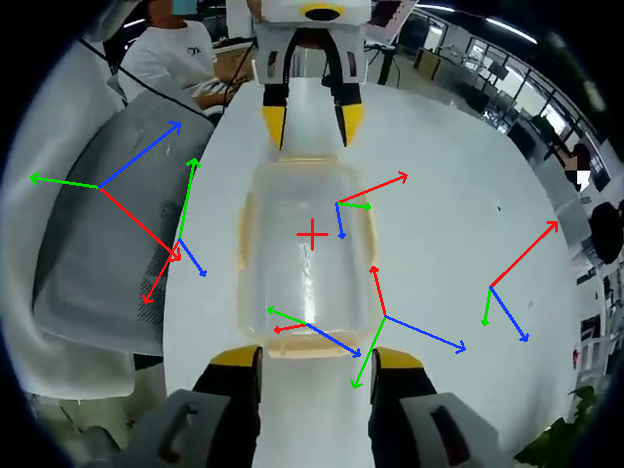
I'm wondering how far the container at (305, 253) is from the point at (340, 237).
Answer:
4.8 cm.
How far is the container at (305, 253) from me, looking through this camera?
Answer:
23.7 cm.
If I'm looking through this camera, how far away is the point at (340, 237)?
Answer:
24.8 cm.
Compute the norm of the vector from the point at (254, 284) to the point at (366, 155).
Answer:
26.6 cm.
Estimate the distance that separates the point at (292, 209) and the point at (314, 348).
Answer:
18.1 cm.
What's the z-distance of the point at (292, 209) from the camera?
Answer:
26.1 cm.
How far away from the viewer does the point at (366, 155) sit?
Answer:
31.3 cm.
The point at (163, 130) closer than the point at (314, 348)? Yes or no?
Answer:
No.
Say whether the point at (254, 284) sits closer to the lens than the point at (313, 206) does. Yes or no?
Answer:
Yes.
